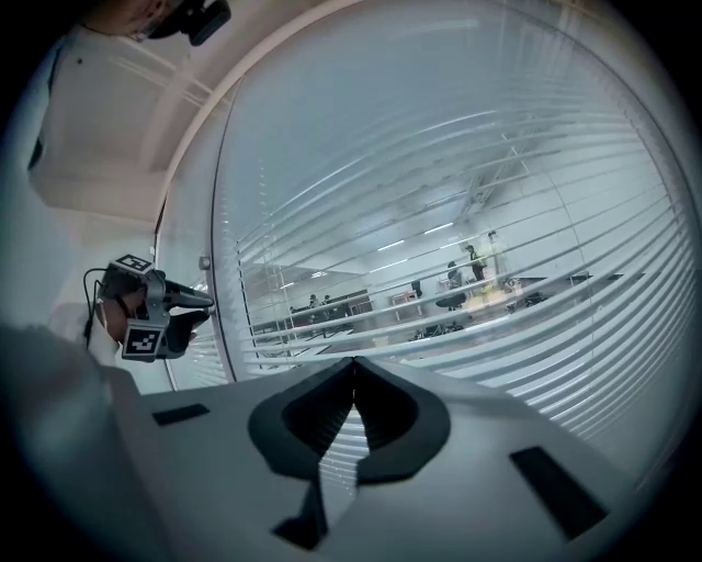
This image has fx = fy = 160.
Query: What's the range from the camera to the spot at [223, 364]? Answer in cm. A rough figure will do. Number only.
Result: 27
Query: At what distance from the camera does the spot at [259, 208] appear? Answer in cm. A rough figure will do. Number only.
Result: 24
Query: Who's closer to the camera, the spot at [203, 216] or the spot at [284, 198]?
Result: spot at [284, 198]
